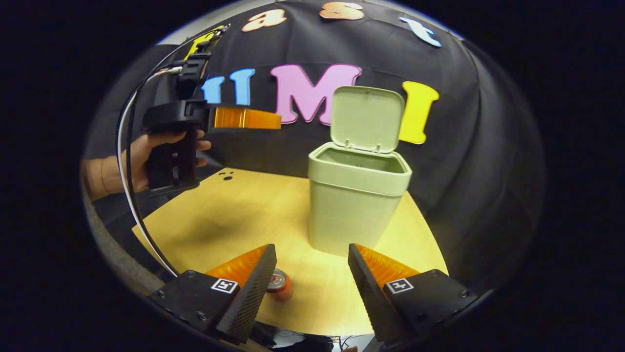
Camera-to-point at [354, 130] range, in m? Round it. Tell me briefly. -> I'd say 0.41 metres.
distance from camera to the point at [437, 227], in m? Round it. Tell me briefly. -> 0.63 metres.
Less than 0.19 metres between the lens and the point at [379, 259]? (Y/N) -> Y
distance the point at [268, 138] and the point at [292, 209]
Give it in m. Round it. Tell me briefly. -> Looks like 0.38 metres.
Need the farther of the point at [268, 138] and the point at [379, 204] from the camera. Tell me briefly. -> I'd go with the point at [268, 138].
